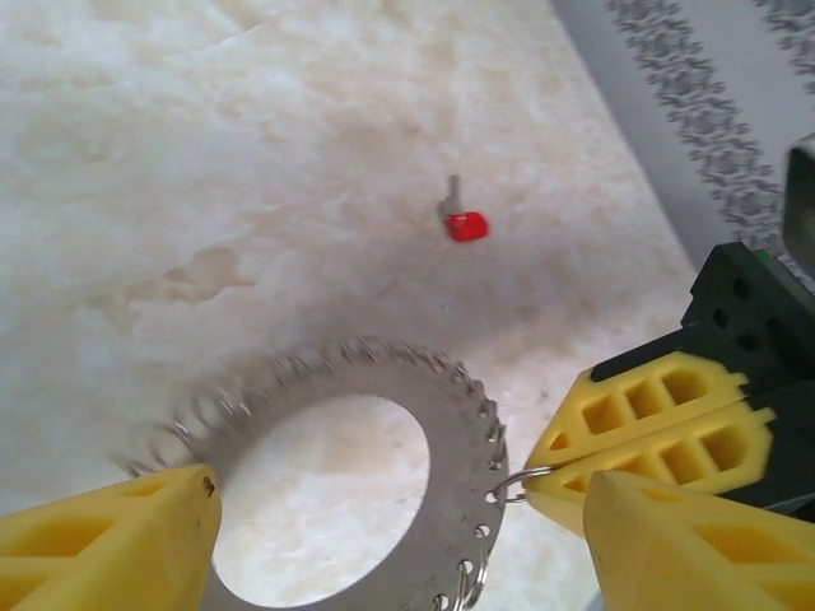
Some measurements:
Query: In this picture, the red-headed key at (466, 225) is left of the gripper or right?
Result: Right.
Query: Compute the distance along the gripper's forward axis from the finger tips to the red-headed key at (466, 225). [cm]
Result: 30.2 cm.
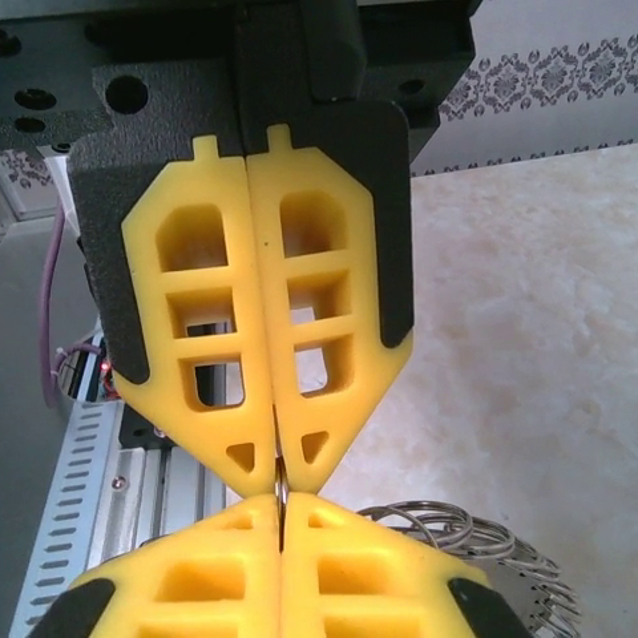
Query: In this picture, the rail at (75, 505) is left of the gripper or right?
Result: Left.
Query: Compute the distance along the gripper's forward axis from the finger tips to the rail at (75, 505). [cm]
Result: 20.6 cm.
